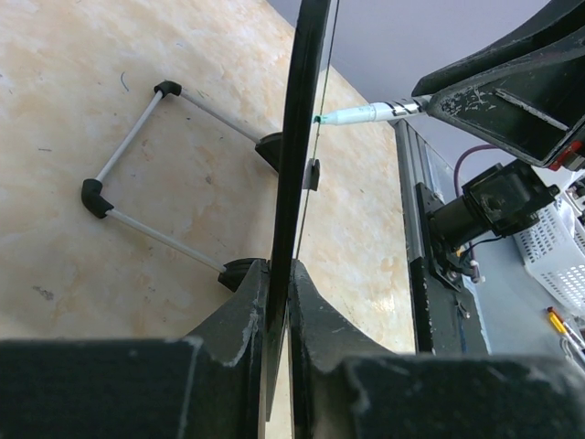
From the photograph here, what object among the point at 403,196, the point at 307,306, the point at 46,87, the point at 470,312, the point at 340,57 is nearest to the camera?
the point at 307,306

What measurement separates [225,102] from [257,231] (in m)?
0.149

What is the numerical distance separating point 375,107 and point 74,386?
0.655 feet

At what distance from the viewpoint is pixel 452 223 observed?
1.818ft

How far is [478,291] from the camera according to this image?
60.0 centimetres

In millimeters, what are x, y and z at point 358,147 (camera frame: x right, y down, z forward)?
(96, -104, 577)

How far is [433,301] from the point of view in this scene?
0.469 m

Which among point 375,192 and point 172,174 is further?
point 375,192

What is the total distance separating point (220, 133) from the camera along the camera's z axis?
36.0 cm

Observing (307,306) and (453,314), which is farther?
(453,314)

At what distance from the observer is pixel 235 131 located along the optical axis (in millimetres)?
378

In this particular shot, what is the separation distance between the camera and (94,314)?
20.2 cm

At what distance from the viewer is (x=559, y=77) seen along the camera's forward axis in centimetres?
21.2

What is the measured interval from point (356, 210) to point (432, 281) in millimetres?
133

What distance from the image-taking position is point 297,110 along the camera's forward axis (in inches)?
3.57

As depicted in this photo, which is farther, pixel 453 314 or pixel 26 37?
pixel 453 314

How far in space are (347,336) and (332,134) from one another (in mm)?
475

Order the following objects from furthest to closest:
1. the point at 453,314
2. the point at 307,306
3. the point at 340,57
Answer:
1. the point at 340,57
2. the point at 453,314
3. the point at 307,306

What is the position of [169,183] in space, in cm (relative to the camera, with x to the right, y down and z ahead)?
(-9.0, -2.6, 28.5)

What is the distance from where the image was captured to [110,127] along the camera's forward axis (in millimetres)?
273

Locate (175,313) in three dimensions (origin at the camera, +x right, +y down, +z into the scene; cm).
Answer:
(-7.1, 5.6, 23.4)

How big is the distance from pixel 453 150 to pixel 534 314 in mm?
354

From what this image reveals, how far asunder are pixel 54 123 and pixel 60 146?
0.018 meters
